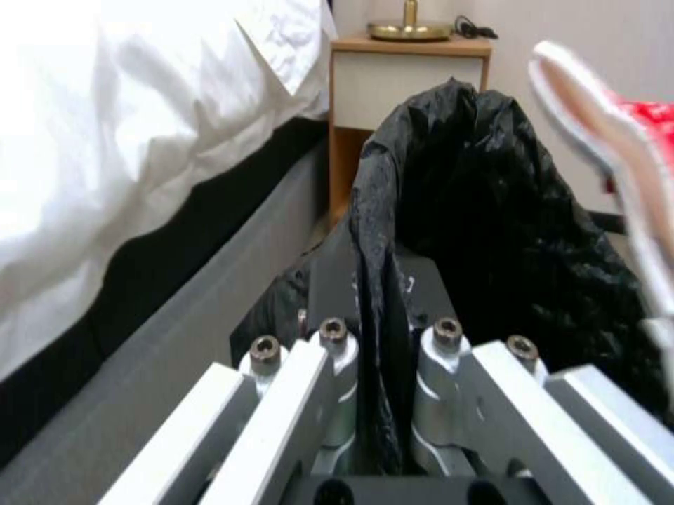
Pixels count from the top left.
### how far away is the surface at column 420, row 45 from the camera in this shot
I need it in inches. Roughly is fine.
Roughly 32 in

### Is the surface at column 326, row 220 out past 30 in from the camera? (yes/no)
Yes

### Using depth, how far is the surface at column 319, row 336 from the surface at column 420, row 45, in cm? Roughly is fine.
Roughly 84 cm

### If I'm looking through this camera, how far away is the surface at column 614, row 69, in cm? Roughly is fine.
Roughly 97 cm

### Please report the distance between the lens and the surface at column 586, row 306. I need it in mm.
Roughly 240 mm

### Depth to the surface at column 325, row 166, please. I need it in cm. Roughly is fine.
Roughly 112 cm

